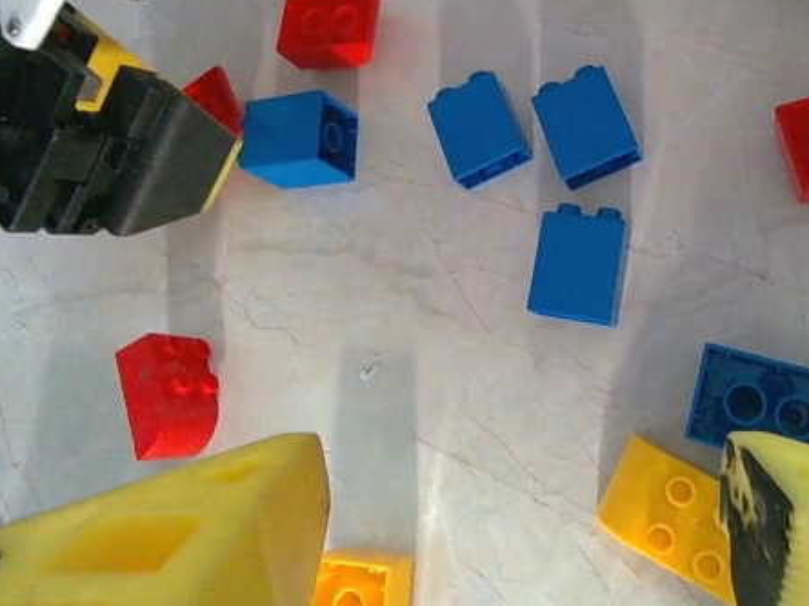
**Question:** Moving sideways, through which edge could the yellow brick located at column 659, row 506 leave the frame only after the longer trip: left or right?
Options: left | right
**Answer:** left

**Question:** If a curtain were drawn across the photo starting from the right edge, would the yellow brick located at column 659, row 506 be hidden before the centre is?
Options: no | yes
**Answer:** yes

